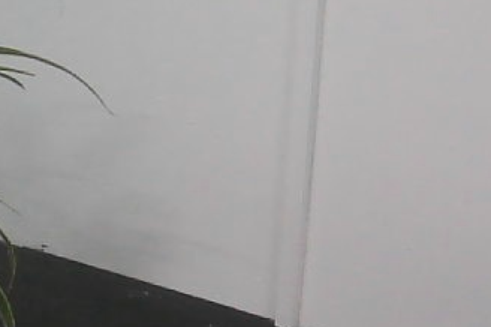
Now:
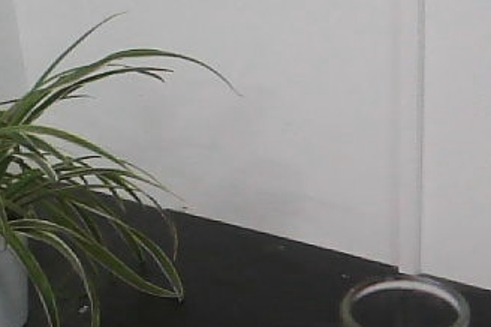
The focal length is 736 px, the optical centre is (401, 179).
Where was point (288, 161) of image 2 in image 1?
[162, 196]
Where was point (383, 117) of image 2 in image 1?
[270, 151]
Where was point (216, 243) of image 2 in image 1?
[68, 284]
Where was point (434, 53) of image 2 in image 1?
[329, 83]
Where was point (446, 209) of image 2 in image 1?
[331, 256]
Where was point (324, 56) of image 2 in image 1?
[211, 81]
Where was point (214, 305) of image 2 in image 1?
out of view
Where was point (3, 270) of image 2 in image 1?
out of view
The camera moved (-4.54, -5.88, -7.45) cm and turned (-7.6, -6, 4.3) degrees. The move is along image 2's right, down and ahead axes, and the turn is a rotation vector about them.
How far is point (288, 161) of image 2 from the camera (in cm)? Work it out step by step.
In image 1: (162, 196)
Lens distortion: small
With the camera's turn undone = (162, 196) rotated by (7.6, 6, -4.3) degrees = (242, 114)
Parallax in y = 114 − 161 = -47 px
Pixels from centre = 114 − 179 = -65 px
Depth = (focal length × move down − pixels from centre × move ahead) / parallax = (736 × (-5.88) − (-65) × (-7.45)) / (-47) = (-4327.68 − 484.25) / (-47) = -4811.93 / (-47) = 102.4 cm
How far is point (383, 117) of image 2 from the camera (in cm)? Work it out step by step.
In image 1: (270, 151)
Lens distortion: small
With the camera's turn undone = (270, 151) rotated by (7.6, 6, -4.3) degrees = (342, 60)
Parallax in y = 60 − 117 = -57 px
Pixels from centre = 60 − 179 = -119 px
Depth = (focal length × move down − pixels from centre × move ahead) / parallax = (736 × (-5.88) − (-119) × (-7.45)) / (-57) = (-4327.68 − 886.55) / (-57) = -5214.23 / (-57) = 91.5 cm
